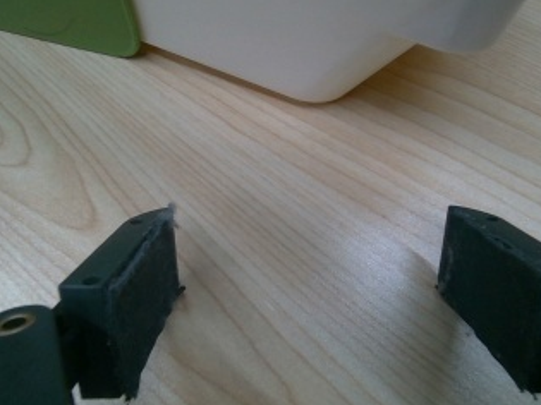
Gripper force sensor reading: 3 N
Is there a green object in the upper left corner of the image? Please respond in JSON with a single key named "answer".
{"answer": "yes"}
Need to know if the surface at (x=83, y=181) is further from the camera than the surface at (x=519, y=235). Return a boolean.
True
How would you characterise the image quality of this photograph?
Slightly soft and grainy
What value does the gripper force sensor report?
3 N
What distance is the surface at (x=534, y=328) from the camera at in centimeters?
6.2
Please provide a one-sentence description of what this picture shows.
Two black gripper fingers are held apart above a light wood-grain surface, with part of a smooth white object and the corner of a green object visible at the top.
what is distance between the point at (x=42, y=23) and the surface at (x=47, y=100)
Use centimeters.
3.4
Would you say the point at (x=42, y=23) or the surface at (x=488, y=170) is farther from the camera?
point at (x=42, y=23)
